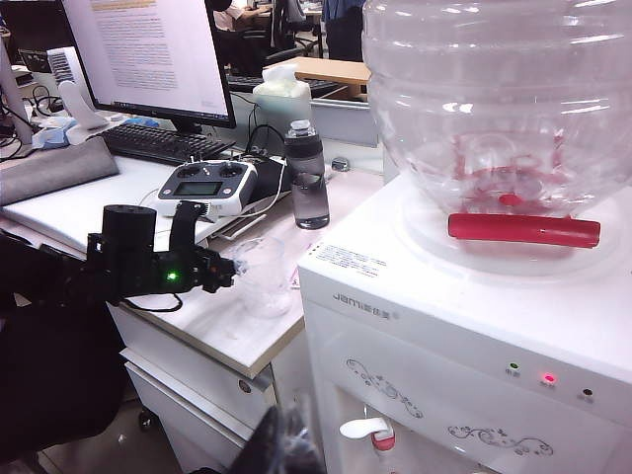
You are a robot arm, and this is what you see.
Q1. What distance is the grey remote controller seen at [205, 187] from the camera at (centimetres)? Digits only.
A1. 84.2

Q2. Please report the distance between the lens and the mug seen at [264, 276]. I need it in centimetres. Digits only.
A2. 64.4

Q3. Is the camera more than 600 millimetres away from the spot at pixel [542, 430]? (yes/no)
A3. no

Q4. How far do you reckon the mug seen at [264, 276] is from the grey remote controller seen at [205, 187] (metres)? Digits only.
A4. 0.282

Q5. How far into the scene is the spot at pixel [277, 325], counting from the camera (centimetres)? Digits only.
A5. 65.6

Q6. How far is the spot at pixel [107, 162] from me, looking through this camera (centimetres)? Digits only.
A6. 107.6

